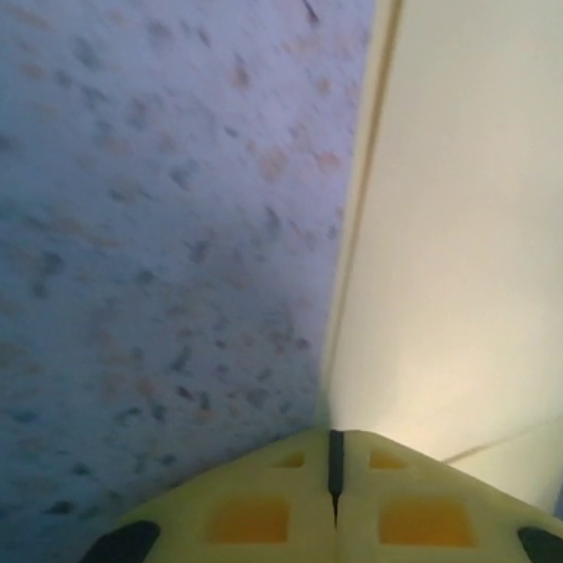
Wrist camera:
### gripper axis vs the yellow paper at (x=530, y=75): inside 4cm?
no

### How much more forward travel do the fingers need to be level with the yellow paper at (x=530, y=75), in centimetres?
approximately 3.8cm

